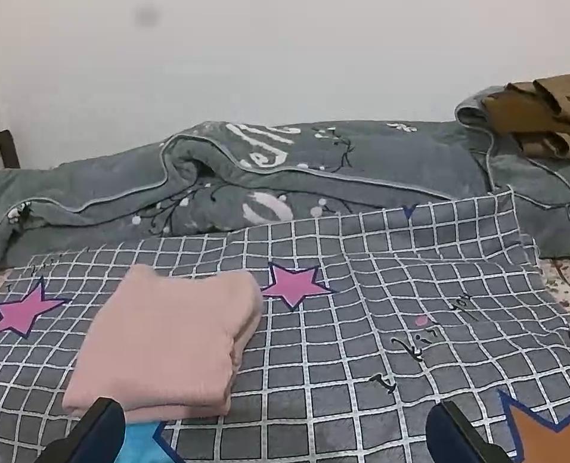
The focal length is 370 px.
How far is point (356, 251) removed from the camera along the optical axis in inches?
24.87

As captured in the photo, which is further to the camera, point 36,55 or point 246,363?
point 36,55

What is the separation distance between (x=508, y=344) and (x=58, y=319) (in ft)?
2.076

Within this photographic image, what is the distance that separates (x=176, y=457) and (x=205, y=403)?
0.063 metres

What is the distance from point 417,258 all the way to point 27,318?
66.4cm

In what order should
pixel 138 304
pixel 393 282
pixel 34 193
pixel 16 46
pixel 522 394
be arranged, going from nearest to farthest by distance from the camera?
pixel 522 394, pixel 138 304, pixel 393 282, pixel 34 193, pixel 16 46

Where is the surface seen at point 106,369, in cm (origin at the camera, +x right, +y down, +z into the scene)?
(-17.4, 12.8, 30.7)

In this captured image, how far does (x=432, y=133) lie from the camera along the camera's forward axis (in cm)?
86.2

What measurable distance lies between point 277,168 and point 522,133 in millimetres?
491

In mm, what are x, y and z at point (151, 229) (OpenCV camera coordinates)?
(-268, -10, 709)

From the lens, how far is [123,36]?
0.958 meters

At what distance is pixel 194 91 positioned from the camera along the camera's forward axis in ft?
3.333

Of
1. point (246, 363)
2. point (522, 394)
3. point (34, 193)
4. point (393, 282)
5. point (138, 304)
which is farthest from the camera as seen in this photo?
point (34, 193)

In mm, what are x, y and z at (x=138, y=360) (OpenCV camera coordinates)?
(-144, 121, 320)

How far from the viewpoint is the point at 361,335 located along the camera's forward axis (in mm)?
410

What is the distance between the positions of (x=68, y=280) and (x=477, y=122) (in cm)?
85.3

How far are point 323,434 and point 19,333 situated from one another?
47.7 cm

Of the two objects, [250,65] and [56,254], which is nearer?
[56,254]

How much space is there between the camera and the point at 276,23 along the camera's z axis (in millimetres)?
924

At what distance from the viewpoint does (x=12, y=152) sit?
1106mm

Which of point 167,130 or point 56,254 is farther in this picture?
point 167,130

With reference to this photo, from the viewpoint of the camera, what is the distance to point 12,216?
648mm

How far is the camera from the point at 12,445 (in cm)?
27.8
